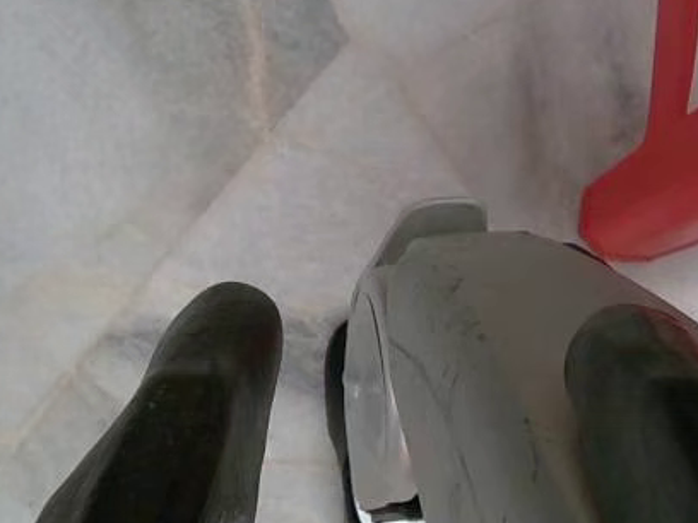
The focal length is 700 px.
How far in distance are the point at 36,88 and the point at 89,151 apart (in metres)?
0.07

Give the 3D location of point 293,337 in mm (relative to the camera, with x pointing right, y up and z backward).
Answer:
(-46, -64, -574)

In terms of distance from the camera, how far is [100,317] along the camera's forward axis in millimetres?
578

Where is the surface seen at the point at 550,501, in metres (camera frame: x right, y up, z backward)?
(0.028, -0.033, -0.093)

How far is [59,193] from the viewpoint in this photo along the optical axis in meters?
0.59

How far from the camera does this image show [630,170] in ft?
1.65

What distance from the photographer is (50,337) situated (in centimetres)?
57.8

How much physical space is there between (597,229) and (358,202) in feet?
0.64

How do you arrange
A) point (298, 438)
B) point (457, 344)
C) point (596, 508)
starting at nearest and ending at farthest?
1. point (596, 508)
2. point (457, 344)
3. point (298, 438)

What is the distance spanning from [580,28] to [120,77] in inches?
15.41

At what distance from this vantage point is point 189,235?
22.94 inches

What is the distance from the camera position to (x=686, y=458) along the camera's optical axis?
0.07 meters

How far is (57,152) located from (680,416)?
0.60 m

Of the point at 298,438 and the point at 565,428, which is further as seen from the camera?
the point at 298,438

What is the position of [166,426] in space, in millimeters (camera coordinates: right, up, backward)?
(-17, -16, -65)

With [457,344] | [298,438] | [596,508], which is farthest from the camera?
[298,438]

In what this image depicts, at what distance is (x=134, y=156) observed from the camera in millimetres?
590

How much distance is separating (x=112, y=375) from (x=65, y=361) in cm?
4.0

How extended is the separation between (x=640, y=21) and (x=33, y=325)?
1.881ft

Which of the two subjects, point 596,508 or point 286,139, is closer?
point 596,508

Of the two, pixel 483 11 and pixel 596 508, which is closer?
pixel 596 508

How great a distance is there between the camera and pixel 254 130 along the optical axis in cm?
59.0

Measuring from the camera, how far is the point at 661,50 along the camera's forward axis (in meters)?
0.48
